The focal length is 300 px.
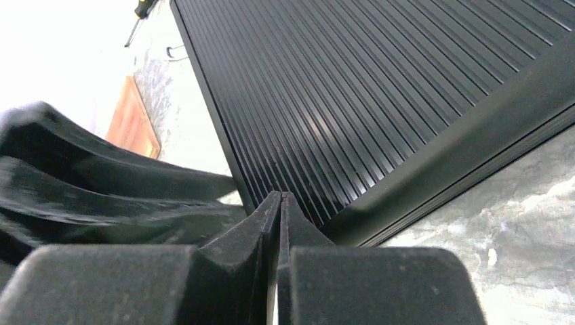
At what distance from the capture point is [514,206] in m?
0.14

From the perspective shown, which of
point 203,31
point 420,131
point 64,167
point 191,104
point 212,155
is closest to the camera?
point 420,131

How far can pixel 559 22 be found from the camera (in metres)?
0.10

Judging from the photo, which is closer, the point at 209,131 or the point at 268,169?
the point at 268,169

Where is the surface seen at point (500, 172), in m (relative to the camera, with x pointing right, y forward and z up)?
(0.103, 0.144, -0.006)

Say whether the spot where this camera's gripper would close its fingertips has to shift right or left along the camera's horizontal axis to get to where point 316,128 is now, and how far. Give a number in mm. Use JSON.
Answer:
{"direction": "right", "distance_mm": 19}

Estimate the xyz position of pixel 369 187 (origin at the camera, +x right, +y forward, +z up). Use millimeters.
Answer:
(34, 132, -12)

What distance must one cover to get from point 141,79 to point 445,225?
54.6 cm

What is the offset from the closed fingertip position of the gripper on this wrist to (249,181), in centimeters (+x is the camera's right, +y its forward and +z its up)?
(-2.1, 3.2, 0.6)

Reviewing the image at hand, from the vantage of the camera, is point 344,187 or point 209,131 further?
point 209,131

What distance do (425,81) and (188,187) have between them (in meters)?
0.15

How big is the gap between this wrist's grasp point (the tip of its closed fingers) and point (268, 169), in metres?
0.03

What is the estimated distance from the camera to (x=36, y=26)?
0.69m

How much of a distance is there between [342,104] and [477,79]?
59 millimetres

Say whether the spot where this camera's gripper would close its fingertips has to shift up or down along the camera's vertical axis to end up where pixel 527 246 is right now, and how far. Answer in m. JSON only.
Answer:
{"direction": "down", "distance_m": 0.021}

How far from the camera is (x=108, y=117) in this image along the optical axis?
2.182 ft

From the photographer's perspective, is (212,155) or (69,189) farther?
(212,155)

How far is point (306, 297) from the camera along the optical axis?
0.03m

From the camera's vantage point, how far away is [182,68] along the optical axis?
0.41 meters

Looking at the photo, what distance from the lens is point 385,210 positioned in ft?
0.42

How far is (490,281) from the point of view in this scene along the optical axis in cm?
14.3

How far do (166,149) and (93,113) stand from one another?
47.9 centimetres

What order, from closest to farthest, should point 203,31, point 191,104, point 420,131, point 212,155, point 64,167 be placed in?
point 420,131 → point 64,167 → point 203,31 → point 212,155 → point 191,104

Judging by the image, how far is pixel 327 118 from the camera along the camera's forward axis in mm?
153

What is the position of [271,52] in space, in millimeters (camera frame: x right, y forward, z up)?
(-14, 190, 70)

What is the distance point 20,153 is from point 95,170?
32mm

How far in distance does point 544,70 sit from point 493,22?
0.096 feet
